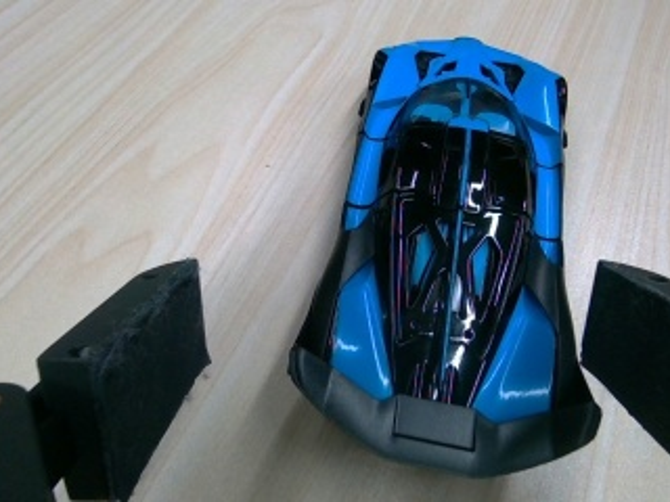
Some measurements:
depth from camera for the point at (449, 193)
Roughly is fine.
It's about 12 centimetres away.
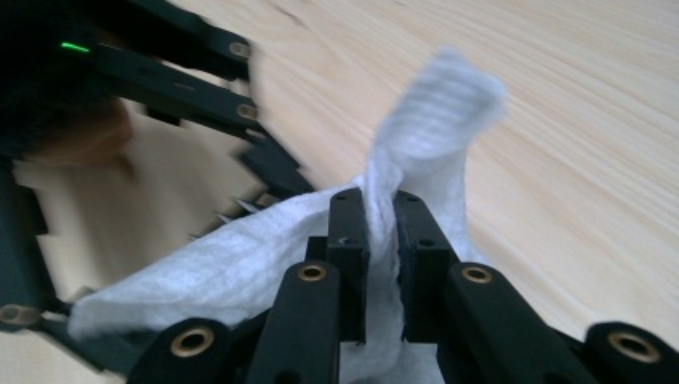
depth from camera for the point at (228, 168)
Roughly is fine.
It's about 19 centimetres away.
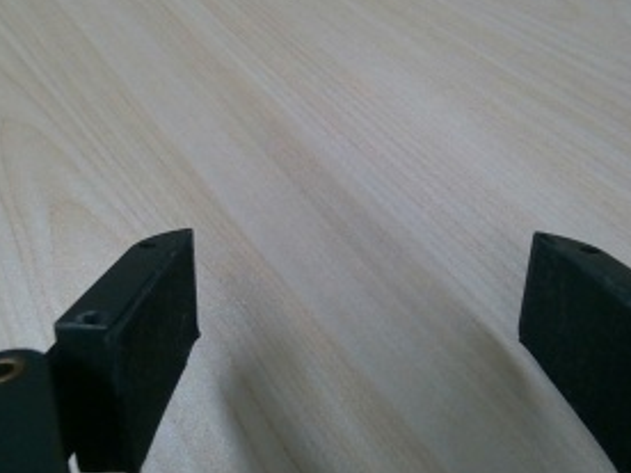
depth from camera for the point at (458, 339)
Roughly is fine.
It's about 11 centimetres away.
